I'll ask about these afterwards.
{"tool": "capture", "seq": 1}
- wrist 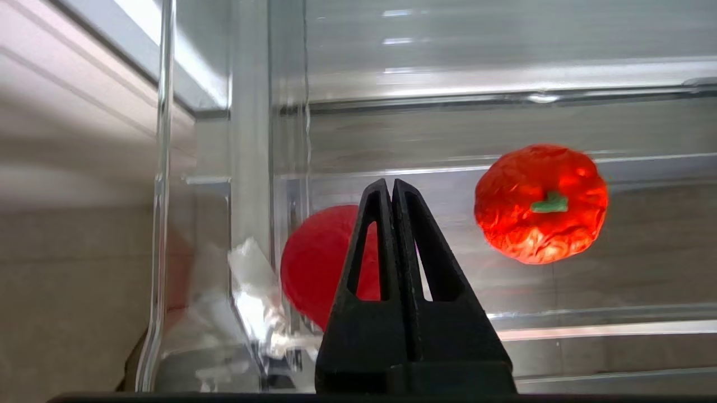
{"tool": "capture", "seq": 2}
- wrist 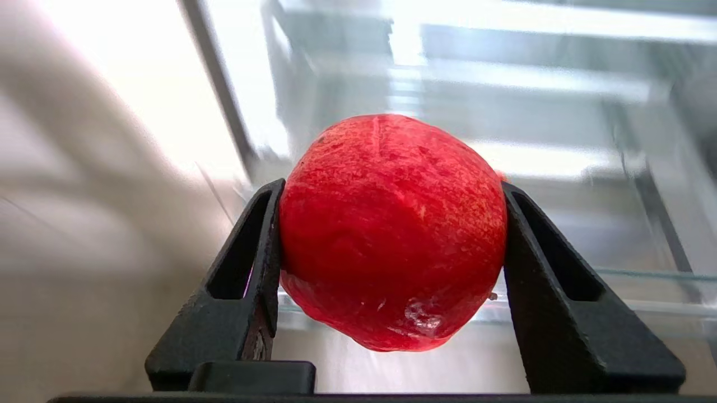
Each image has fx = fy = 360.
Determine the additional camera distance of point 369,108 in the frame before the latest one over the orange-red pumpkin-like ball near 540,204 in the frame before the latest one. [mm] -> 152 mm.
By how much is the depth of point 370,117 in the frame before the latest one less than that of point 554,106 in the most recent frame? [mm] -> 137 mm.
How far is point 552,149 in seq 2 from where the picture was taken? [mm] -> 464 mm.
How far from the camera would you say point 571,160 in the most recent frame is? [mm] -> 472 mm.
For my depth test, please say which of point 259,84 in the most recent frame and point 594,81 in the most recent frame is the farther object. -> Point 594,81 in the most recent frame.
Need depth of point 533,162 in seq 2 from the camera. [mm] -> 481 mm.
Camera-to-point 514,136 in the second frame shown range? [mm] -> 471 mm.
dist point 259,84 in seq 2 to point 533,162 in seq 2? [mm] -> 364 mm.
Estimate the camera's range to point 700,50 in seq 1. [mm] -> 292 mm.
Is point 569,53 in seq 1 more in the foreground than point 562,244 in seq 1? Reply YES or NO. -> NO.
